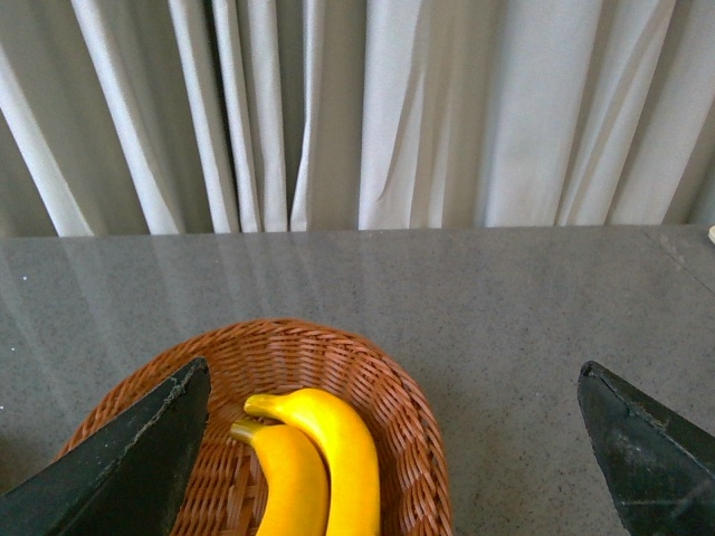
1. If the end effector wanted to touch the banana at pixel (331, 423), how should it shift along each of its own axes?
In the gripper's frame, the offset from the fingertips to the banana at pixel (331, 423) is 1.1 inches left, 7.0 inches down and 5.6 inches forward.
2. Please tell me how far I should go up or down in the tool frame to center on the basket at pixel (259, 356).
The up/down offset of the basket at pixel (259, 356) from the tool axis, in gripper coordinates, is 7.1 inches down.
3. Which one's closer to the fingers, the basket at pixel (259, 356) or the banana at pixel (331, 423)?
Comparing distances from the fingertips to the basket at pixel (259, 356) and to the banana at pixel (331, 423), the shorter one belongs to the banana.
